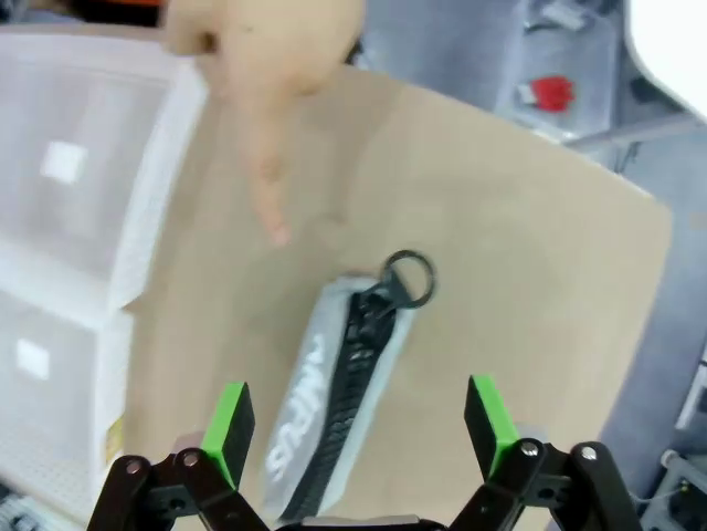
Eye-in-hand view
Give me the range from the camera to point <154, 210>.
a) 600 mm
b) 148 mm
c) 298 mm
c
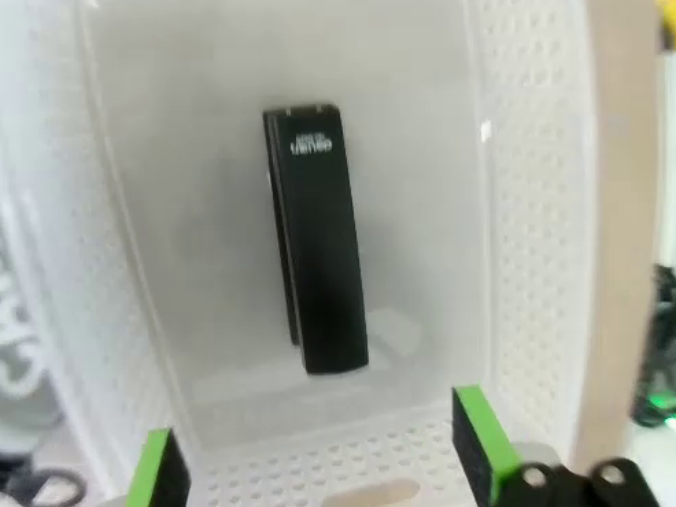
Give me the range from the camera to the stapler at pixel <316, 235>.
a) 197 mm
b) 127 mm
a
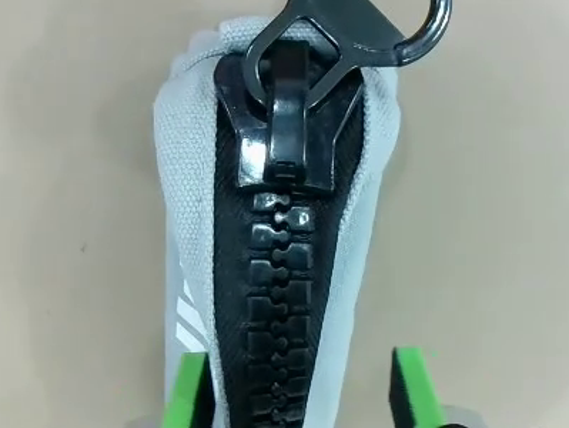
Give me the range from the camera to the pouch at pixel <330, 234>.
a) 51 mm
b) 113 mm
b
